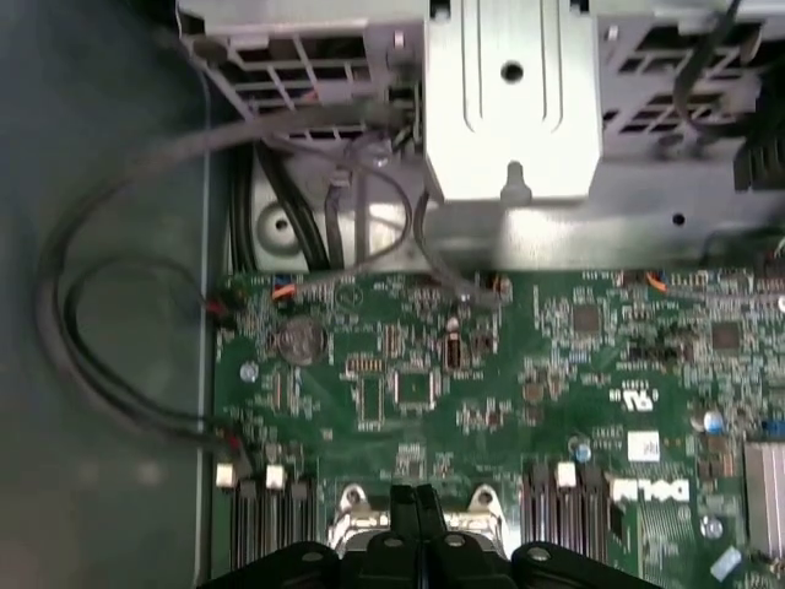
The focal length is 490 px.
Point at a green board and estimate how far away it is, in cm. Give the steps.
Location: (412, 385)
Edge pixels: (245, 430), (759, 430)
Apparent span = 759 - 245 = 514 px
Real span ≈ 21.7 cm
Distance from the camera = focal length × real span / apparent span = 490 × 21.7 / 514 = 20.7 cm
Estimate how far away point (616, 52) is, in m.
0.154
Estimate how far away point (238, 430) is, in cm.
20.4
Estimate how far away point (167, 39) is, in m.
0.179
